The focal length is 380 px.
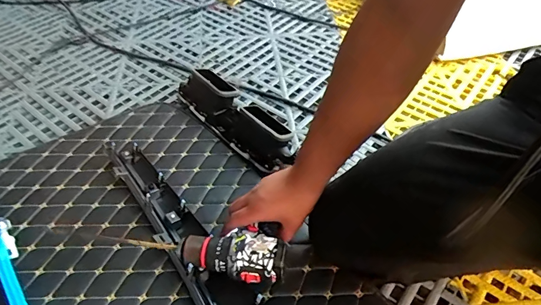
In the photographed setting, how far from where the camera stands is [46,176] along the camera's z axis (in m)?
0.703

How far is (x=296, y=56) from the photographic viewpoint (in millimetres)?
1020

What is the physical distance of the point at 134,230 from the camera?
62.1cm

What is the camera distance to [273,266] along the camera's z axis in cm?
50.6

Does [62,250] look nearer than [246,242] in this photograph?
No

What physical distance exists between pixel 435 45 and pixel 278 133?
0.326 metres

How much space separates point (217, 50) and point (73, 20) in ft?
1.477

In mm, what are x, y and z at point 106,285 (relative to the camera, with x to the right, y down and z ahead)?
(-240, 194, 557)

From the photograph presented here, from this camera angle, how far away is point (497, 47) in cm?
105.6

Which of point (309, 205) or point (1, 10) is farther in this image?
point (1, 10)

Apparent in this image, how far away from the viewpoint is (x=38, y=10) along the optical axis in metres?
1.198

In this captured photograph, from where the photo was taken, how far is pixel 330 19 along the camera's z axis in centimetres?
115.5

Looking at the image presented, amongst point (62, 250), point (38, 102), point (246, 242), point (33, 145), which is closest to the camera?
point (246, 242)

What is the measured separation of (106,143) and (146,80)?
236 mm

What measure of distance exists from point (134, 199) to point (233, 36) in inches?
23.43

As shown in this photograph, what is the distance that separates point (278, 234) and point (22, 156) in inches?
21.08

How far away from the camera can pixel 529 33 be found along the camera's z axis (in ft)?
3.437

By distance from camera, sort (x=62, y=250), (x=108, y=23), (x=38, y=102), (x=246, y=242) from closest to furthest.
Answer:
1. (x=246, y=242)
2. (x=62, y=250)
3. (x=38, y=102)
4. (x=108, y=23)

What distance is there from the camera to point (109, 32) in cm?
110.1

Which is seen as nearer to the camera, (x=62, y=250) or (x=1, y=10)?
(x=62, y=250)

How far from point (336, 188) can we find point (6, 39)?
3.390 feet

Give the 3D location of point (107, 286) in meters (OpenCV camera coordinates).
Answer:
(-0.237, 0.195, 0.556)

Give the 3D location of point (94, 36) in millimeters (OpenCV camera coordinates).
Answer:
(-491, -323, 1066)
